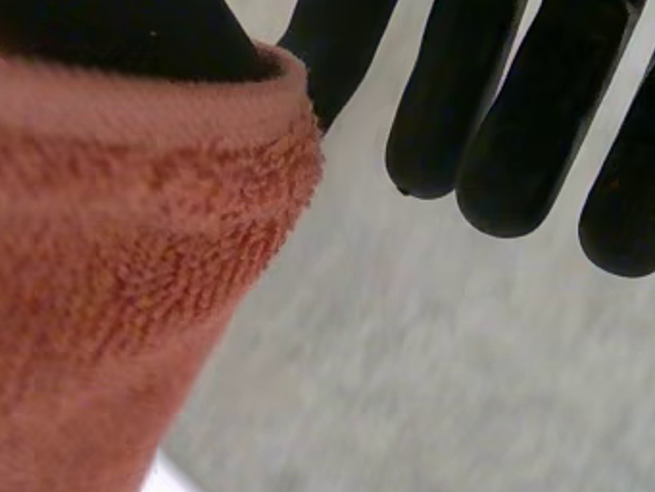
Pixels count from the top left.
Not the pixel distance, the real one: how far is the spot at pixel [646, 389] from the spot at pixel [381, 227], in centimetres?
27.5 centimetres

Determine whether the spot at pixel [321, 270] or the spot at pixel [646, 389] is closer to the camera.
The spot at pixel [646, 389]

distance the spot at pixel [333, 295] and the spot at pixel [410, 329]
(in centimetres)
8.1 centimetres

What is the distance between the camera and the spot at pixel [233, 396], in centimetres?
74.3 centimetres

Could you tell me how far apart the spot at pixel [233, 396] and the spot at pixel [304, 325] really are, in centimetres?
10.0 centimetres

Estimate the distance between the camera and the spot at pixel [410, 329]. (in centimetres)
69.4 centimetres

